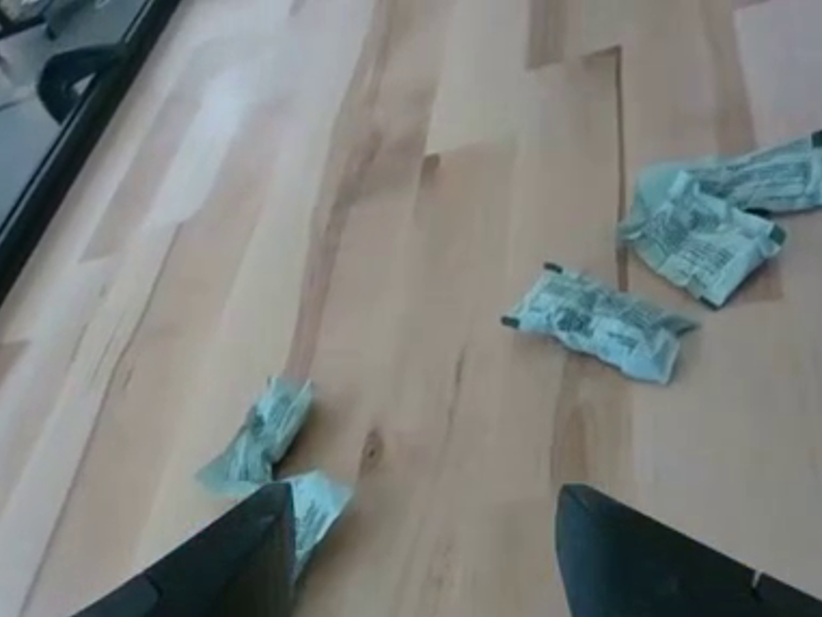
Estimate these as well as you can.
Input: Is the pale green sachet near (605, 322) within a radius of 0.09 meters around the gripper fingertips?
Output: no
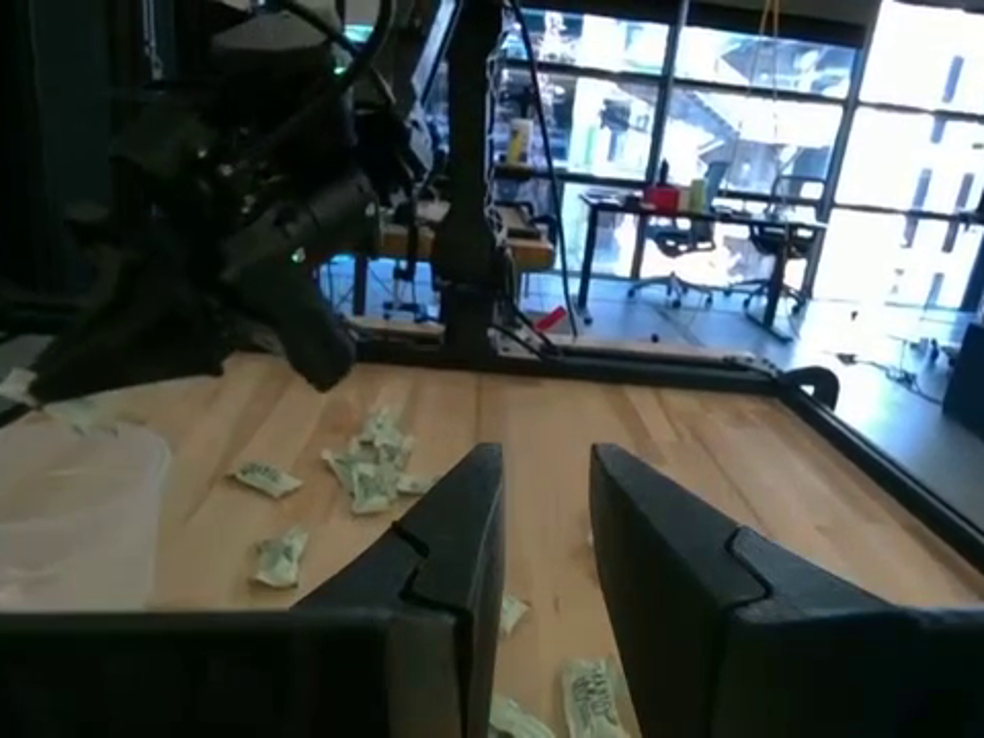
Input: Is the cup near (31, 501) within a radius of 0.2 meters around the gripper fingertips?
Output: no
